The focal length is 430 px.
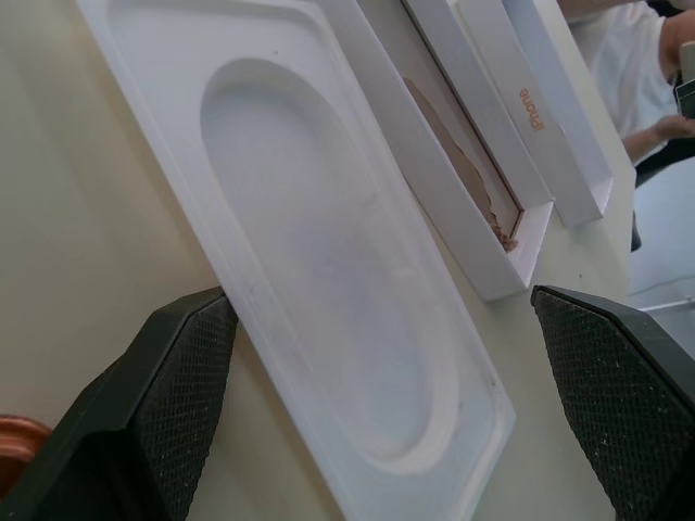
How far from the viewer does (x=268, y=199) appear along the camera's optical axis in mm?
120

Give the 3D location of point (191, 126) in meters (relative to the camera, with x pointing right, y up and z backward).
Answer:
(-0.035, 0.031, -0.097)

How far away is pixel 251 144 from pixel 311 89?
3.3 cm

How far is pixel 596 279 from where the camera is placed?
13.73 inches

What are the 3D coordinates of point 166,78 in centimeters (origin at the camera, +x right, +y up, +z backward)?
(-4.1, 4.2, -9.7)

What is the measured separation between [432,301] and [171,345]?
108 millimetres

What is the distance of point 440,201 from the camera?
185 millimetres

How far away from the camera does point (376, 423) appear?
123mm

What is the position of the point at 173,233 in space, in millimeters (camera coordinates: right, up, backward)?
(-42, 7, -104)

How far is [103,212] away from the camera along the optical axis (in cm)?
9.5

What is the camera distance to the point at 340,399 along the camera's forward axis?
0.12 m

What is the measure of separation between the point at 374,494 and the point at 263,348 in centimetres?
4.6

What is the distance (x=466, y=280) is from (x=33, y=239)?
0.558 ft

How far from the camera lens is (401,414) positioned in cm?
13.3

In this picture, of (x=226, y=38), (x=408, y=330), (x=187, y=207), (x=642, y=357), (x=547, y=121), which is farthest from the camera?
(x=547, y=121)

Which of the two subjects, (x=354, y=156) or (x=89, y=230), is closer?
(x=89, y=230)

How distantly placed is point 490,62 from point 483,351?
9.26 inches

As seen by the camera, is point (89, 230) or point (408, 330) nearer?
point (89, 230)

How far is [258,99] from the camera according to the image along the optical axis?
0.425ft

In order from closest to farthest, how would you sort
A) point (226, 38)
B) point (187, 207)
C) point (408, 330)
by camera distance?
point (187, 207) → point (226, 38) → point (408, 330)

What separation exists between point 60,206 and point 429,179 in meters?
0.14

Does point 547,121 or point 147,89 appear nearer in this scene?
point 147,89

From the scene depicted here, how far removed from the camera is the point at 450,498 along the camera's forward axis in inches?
5.01
